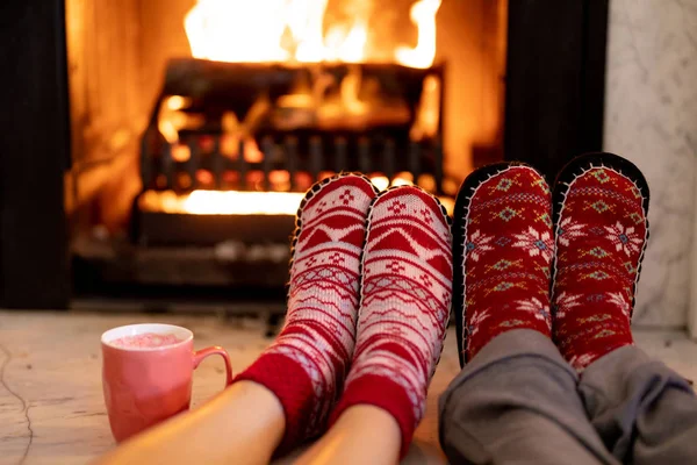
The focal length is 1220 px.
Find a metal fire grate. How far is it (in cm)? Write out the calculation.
Location: (277, 141)
Endpoints: (142, 169), (439, 106)
Size in the image = √((439 − 142)² + (169 − 106)²) = 304 px
True size ≈ 42.8 cm
Distance = focal length × true size ÷ size in the image = 1220 × 42.8 ÷ 304 = 171.8 cm
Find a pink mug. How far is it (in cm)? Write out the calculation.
Location: (149, 376)
Endpoints: (107, 412), (193, 338)
Size in the image = √((193 − 107)² + (412 − 338)²) = 113 px
True size ≈ 10.1 cm
Distance = focal length × true size ÷ size in the image = 1220 × 10.1 ÷ 113 = 109.0 cm
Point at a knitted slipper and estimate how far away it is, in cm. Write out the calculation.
Location: (596, 255)
Endpoints: (582, 369), (605, 155)
Size in the image = √((605 − 582)² + (369 − 155)²) = 215 px
True size ≈ 23.5 cm
Distance = focal length × true size ÷ size in the image = 1220 × 23.5 ÷ 215 = 133.3 cm
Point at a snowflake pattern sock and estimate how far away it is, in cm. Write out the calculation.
Location: (317, 306)
Endpoints: (289, 448), (345, 176)
Size in the image = √((345 − 289)² + (448 − 176)²) = 278 px
True size ≈ 28.1 cm
Distance = focal length × true size ÷ size in the image = 1220 × 28.1 ÷ 278 = 123.3 cm
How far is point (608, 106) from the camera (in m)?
1.536
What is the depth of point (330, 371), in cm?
115.8
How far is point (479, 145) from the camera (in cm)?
175.4
